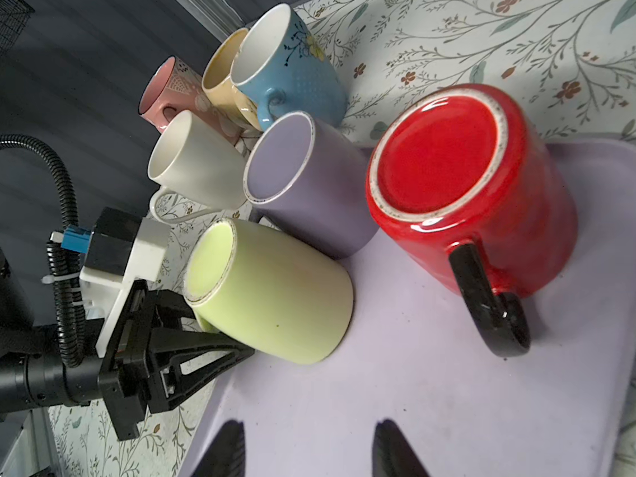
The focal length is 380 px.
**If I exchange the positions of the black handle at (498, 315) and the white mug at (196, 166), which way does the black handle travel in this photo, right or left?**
Left

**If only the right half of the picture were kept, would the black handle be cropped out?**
No

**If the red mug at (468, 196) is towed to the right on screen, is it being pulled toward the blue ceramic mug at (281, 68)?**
No

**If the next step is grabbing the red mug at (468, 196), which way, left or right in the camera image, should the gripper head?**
Right

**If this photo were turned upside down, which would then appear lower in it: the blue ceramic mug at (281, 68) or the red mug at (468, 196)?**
The blue ceramic mug

